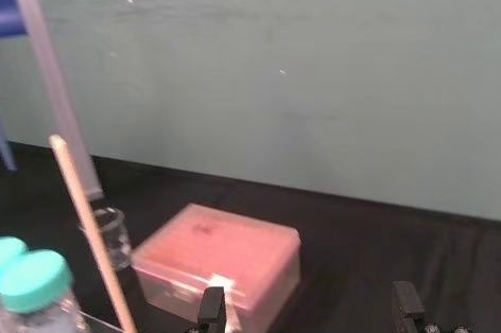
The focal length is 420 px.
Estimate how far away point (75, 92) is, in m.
1.01
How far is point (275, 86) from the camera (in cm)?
78.1
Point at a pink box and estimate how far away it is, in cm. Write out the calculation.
Position in the image: (206, 247)
Opposite edges: (150, 237), (290, 294)
Apparent span = √((290 - 150)² + (294 - 237)²) = 151 px
Real span ≈ 12.9 cm
Distance = focal length × real span / apparent span = 420 × 12.9 / 151 = 35.9 cm
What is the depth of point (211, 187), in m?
0.54
